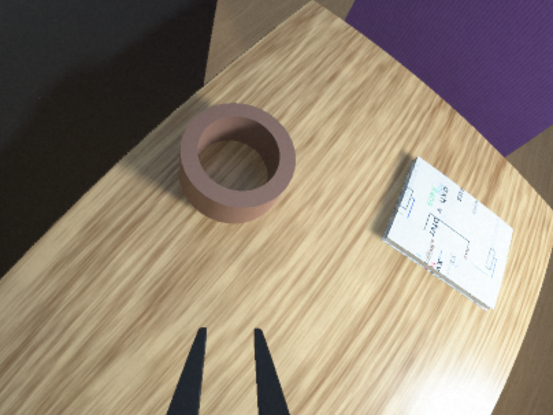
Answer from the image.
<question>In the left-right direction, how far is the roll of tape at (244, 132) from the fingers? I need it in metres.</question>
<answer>Right by 0.011 m</answer>
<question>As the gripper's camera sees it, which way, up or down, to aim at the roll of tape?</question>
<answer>Up</answer>
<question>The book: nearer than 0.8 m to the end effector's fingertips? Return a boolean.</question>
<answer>True</answer>
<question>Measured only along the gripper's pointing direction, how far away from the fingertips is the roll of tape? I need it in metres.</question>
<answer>0.269 m</answer>
